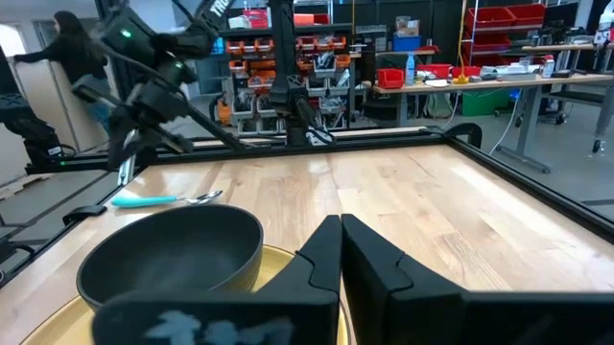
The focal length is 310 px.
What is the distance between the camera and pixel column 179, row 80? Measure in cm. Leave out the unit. 51.8
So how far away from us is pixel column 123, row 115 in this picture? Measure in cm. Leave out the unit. 44.7
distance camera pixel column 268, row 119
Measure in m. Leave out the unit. 2.486
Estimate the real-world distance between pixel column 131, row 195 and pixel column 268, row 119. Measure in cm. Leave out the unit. 197.0
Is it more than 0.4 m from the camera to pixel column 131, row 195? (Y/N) Y
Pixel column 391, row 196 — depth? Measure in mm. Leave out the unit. 518
